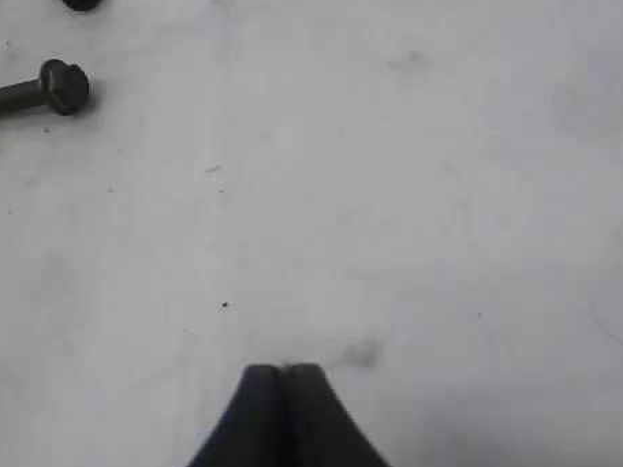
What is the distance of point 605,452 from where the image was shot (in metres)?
0.148

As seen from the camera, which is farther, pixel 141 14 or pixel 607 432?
pixel 141 14

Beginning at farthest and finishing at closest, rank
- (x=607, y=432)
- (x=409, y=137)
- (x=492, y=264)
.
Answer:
(x=409, y=137)
(x=492, y=264)
(x=607, y=432)

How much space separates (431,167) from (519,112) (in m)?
0.029

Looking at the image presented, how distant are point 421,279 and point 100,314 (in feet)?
0.312

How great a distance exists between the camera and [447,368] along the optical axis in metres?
0.164

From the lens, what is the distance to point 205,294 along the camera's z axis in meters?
0.192

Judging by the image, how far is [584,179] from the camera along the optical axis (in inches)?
6.94

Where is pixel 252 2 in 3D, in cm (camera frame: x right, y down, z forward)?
(-2.1, -8.3, 24.0)

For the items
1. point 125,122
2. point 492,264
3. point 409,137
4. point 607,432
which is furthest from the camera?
point 125,122

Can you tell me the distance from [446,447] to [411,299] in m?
0.037

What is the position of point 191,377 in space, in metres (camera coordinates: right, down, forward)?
(-0.032, 0.039, 0.181)

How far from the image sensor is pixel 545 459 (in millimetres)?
150

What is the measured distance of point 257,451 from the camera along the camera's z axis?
0.087 m

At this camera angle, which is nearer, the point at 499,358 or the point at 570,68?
the point at 499,358

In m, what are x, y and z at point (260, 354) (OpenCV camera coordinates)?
(-0.014, 0.032, 0.178)

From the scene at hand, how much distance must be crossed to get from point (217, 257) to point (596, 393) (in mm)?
104

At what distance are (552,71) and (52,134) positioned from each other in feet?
0.549

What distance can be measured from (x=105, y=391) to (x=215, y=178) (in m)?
0.071

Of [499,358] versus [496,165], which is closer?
[499,358]

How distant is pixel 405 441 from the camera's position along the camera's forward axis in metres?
0.159

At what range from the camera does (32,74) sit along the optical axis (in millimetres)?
258

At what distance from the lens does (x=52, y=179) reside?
229 millimetres
